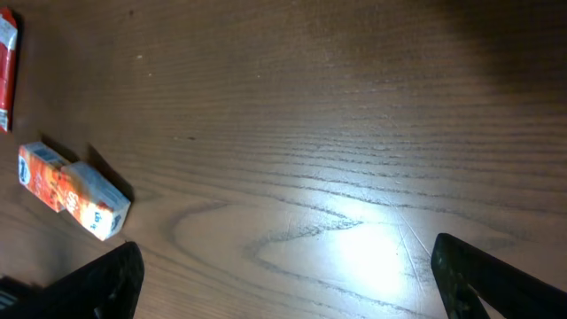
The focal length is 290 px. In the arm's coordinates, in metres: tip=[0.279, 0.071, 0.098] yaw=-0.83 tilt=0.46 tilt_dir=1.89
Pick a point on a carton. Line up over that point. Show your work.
Carton: at (75, 190)
Where the gripper would land: (349, 174)
Gap right in the image ≈ -0.260 m
Gap up in the image ≈ -0.044 m
Image right, in the arm's axes = (cos(yaw), sin(yaw)) = (cos(-0.83), sin(-0.83)) = (0.675, -0.738)
Image up, in the arm's axes = (-sin(yaw), cos(yaw)) = (0.738, 0.675)
Move = gap right × image right + gap up × image up = -0.260 × (0.675, -0.738) + (-0.044) × (0.738, 0.675) = (-0.208, 0.162) m
New position = tip + move = (0.279, 0.071) + (-0.208, 0.162) = (0.071, 0.233) m
Distance to move = √((-0.208)² + 0.162²) = 0.264 m
Lined up before the move (within 0.02 m)? 0.264 ≥ 0.02, so no
